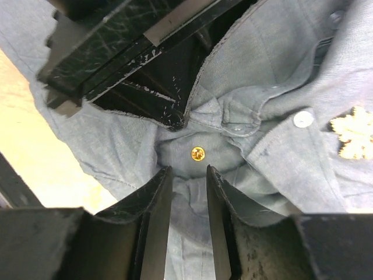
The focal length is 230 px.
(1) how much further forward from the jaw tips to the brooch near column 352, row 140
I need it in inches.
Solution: Close to 1.2 inches.
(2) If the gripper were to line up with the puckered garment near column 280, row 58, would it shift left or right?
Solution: Right, no doubt.
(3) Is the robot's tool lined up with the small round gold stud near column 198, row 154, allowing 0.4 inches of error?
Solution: nope
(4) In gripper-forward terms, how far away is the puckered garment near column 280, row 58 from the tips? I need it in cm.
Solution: Around 7.9 centimeters forward.
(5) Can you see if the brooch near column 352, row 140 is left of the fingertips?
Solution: nope
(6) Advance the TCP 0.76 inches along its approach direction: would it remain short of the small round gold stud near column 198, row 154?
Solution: yep
